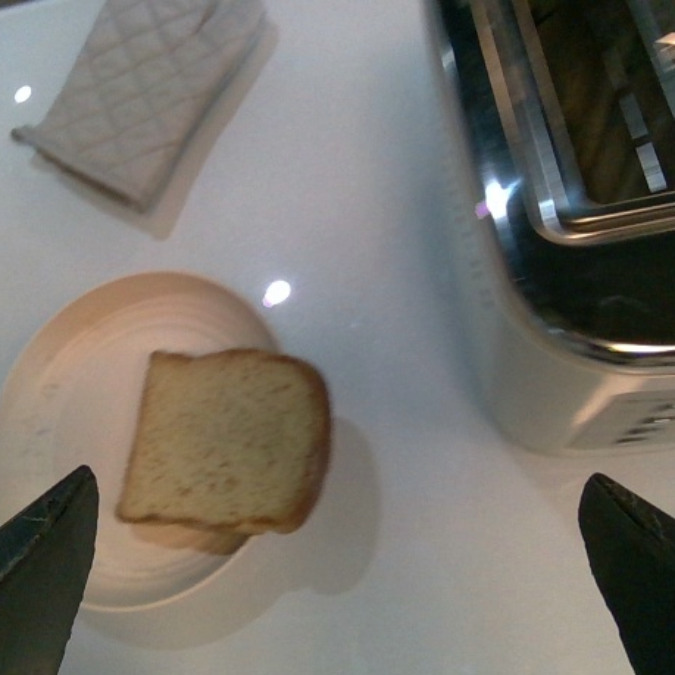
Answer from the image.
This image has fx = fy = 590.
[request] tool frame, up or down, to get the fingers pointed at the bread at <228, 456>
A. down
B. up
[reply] A
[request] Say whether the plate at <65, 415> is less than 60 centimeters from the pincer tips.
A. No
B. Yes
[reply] B
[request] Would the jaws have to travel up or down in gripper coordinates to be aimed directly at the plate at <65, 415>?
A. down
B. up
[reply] A
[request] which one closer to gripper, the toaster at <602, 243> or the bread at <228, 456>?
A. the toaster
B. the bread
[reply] A
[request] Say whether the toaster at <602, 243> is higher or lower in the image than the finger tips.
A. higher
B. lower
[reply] A
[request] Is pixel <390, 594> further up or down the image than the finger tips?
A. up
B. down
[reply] B
